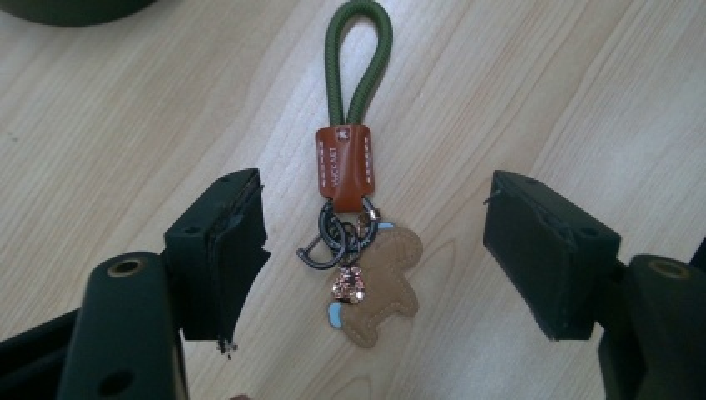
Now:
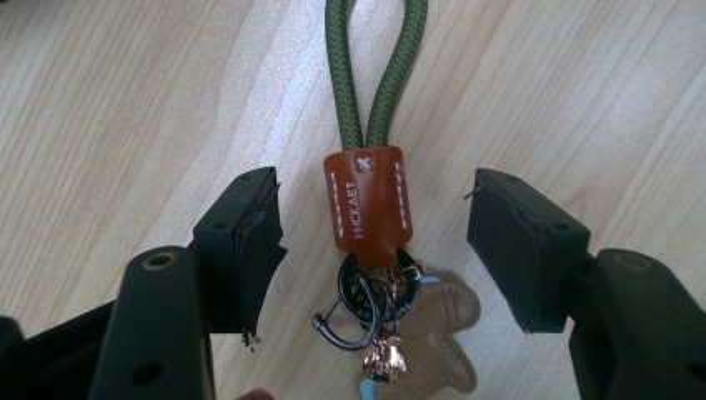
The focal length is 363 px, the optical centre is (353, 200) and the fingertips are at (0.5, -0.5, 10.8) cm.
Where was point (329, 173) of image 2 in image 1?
[319, 142]
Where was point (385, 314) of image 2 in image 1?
[350, 245]
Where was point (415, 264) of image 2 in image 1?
[374, 209]
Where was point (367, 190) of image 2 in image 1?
[343, 154]
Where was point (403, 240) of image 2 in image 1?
[367, 192]
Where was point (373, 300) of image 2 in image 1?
[343, 236]
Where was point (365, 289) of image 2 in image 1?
[338, 228]
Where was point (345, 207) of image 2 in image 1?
[328, 165]
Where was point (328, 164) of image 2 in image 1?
[319, 135]
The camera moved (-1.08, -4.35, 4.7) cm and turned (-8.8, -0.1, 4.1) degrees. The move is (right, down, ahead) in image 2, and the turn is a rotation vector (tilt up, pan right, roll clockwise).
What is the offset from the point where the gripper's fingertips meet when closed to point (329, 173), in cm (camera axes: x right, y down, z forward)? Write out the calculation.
In image 1: (319, 142)
Lens distortion: small
Without the rotation = (319, 142) rotated by (8.8, 0.1, -4.1) degrees = (312, 86)
Disparity in y = 86 − 173 = -87 px
Pixels from centre = 86 − 200 = -114 px
Depth = (focal length × move down − pixels from centre × move ahead) ÷ disparity = (363 × (-4.35) − (-114) × 4.7) ÷ (-87) = (-1579.05 − (-535.8)) ÷ (-87) = -1043.25 ÷ (-87) = 12.0 cm
Right of the camera = (x − centre x) × depth ÷ focal length = (329 − 353) × 12.0 ÷ 363 = -0.8 cm
Down from the camera = (y − centre y) × depth ÷ focal length = (173 − 200) × 12.0 ÷ 363 = -0.9 cm
Offset = (right, down, depth) − fingertips = (-0.8, -0.9, 12.0) − (0.5, -0.5, 10.8) = (-1.3, -0.4, 1.2) cm
Is that point where the fingertips would close? maybe
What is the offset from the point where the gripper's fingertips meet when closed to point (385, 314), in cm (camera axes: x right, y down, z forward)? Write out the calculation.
In image 1: (350, 245)
Lens distortion: small
Without the rotation = (350, 245) rotated by (8.8, 0.1, -4.1) degrees = (352, 189)
Disparity in y = 189 − 314 = -125 px
Pixels from centre = 189 − 200 = -11 px
Depth = (focal length × move down − pixels from centre × move ahead) ÷ disparity = (363 × (-4.35) − (-11) × 4.7) ÷ (-125) = (-1579.05 − (-51.7)) ÷ (-125) = -1527.35 ÷ (-125) = 12.2 cm
Right of the camera = (x − centre x) × depth ÷ focal length = (385 − 353) × 12.2 ÷ 363 = 1.1 cm
Down from the camera = (y − centre y) × depth ÷ focal length = (314 − 200) × 12.2 ÷ 363 = 3.8 cm
Offset = (right, down, depth) − fingertips = (1.1, 3.8, 12.2) − (0.5, -0.5, 10.8) = (0.6, 4.3, 1.4) cm
Is that point where the fingertips would close? no
